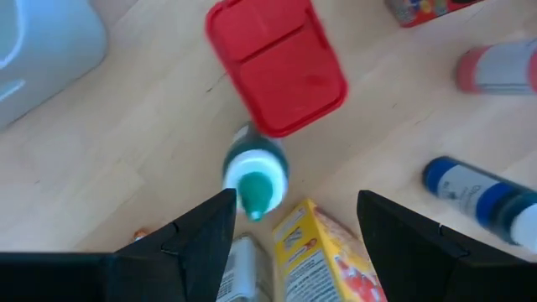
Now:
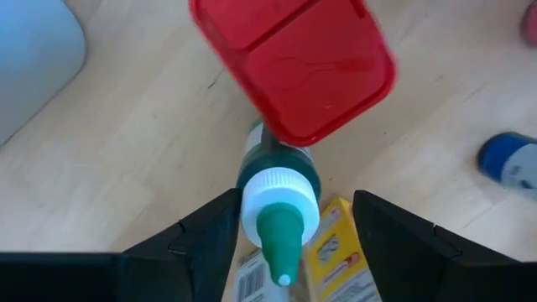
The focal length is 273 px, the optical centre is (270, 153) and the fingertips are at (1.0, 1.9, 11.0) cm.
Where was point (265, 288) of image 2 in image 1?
[236, 269]
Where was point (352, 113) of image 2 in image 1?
[316, 115]
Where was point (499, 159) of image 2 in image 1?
[436, 176]
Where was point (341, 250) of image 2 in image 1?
[303, 238]
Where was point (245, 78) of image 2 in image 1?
[239, 81]
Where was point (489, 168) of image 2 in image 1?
[430, 184]
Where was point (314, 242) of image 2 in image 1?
[282, 234]
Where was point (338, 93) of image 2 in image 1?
[306, 99]
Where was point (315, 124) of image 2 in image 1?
[288, 120]
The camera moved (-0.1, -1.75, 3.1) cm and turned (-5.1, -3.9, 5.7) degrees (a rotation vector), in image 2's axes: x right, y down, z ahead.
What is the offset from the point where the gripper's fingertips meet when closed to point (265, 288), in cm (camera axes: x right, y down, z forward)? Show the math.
In image 1: (236, 269)
Lens distortion: small
Corrected for the turn = (236, 269) rotated by (5.1, 3.9, -5.7) degrees = (266, 243)
Parallax in y = 243 - 288 = -45 px
Pixels from centre = 243 - 153 = 90 px
Depth = (focal length · move down - pixels from centre · move ahead) / parallax = (273 · (-1.75) - 90 · 3.1) / (-45) = (-477.75 - 279) / (-45) = -756.75 / (-45) = 16.8 cm
Right of the camera = (x - centre x) · depth / focal length = (265 - 270) · 16.8 / 273 = -0.3 cm
Down from the camera = (y - centre y) · depth / focal length = (288 - 153) · 16.8 / 273 = 8.3 cm
Offset = (right, down, depth) - fingertips = (-0.3, 8.3, 16.8) - (1.0, 1.9, 11.0) = (-1.3, 6.4, 5.8) cm
Between the fingers? no
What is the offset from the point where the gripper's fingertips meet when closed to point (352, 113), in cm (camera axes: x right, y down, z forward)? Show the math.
In image 1: (316, 115)
Lens distortion: small
Corrected for the turn = (316, 115) rotated by (5.1, 3.9, -5.7) degrees = (331, 84)
Parallax in y = 84 - 113 = -29 px
Pixels from centre = 84 - 153 = -69 px
Depth = (focal length · move down - pixels from centre · move ahead) / parallax = (273 · (-1.75) - (-69) · 3.1) / (-29) = (-477.75 - (-213.9)) / (-29) = -263.85 / (-29) = 9.1 cm
Right of the camera = (x - centre x) · depth / focal length = (352 - 270) · 9.1 / 273 = 2.7 cm
Down from the camera = (y - centre y) · depth / focal length = (113 - 153) · 9.1 / 273 = -1.3 cm
Offset = (right, down, depth) - fingertips = (2.7, -1.3, 9.1) - (1.0, 1.9, 11.0) = (1.7, -3.2, -1.9) cm
Between the fingers? no
